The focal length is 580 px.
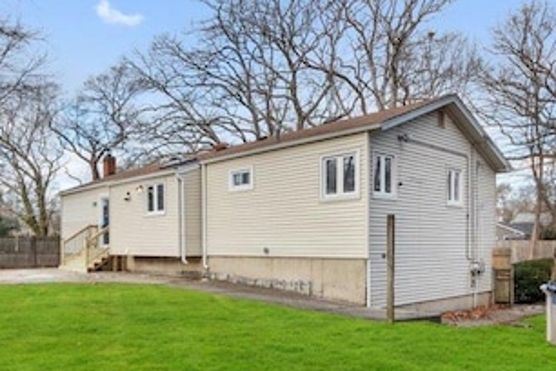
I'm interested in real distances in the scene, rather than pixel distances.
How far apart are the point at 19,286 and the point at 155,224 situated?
5.16 meters

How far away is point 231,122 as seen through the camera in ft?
96.1

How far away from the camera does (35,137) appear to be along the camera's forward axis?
1170 inches

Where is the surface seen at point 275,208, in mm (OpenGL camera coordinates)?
(-132, -561, -14362)

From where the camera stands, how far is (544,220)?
5050 centimetres

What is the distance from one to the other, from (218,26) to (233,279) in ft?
55.1

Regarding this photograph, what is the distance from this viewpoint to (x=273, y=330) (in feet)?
27.1

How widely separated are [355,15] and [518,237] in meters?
25.0

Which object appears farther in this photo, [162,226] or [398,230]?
[162,226]

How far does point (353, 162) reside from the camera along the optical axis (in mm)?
12827

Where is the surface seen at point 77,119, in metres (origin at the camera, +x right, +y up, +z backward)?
(-11.14, 3.68, -30.97)

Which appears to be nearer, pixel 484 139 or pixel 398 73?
pixel 484 139

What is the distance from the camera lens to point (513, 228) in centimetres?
5251

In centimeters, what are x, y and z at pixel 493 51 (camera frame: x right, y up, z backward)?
(1000, 635, -3000)

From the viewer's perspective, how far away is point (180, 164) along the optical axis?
17.1 metres

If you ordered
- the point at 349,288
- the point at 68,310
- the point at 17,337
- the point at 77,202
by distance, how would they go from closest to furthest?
1. the point at 17,337
2. the point at 68,310
3. the point at 349,288
4. the point at 77,202

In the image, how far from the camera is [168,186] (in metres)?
17.0

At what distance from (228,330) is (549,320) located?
4.81 meters

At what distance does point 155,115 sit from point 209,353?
24.3 m

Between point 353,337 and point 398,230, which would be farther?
point 398,230

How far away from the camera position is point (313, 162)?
1359cm

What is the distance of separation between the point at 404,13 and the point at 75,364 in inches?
978

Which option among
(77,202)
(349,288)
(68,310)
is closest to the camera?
(68,310)
